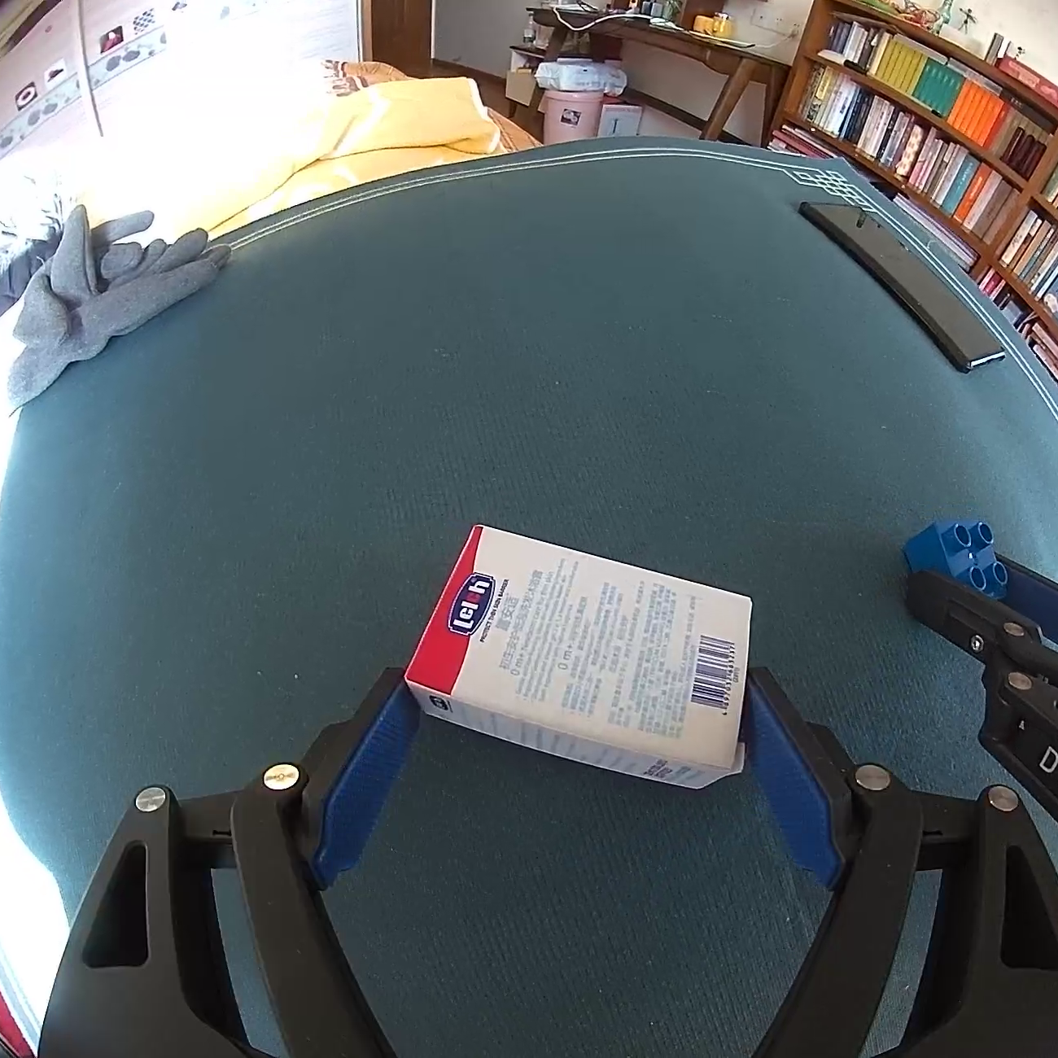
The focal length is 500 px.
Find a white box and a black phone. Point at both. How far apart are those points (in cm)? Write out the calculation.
White box: pixel (550, 648), depth ~ 10.9 cm
Black phone: pixel (962, 336), depth ~ 21.9 cm
Offset across the image ~ 28.9 cm
Depth offset = 21.9 - 10.9 = 11.0 cm
Total distance = sqrt(offset across the image**2 + depth offset**2) = sqrt(28.9**2 + 11.0**2) = 30.9 cm
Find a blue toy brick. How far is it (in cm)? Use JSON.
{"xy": [957, 548], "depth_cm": 13.1}
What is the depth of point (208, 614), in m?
0.132
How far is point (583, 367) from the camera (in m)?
0.181
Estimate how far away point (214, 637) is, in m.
0.129
